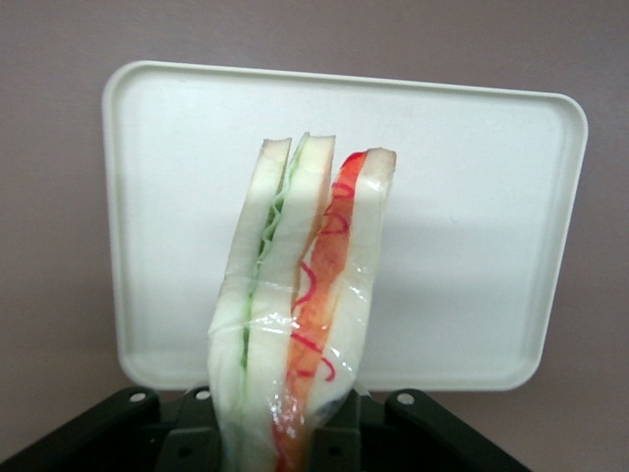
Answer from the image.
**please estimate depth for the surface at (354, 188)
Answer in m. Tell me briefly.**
0.125 m or so.

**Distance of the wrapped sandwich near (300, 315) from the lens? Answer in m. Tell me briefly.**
It's roughly 0.109 m from the lens.

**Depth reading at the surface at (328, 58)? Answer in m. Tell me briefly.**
Depth: 0.294 m.

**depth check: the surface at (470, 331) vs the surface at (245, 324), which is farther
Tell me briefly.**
My answer is the surface at (470, 331).

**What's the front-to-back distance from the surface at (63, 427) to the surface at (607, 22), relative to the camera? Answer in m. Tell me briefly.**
0.205 m behind.

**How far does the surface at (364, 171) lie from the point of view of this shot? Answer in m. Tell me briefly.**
0.128 m.

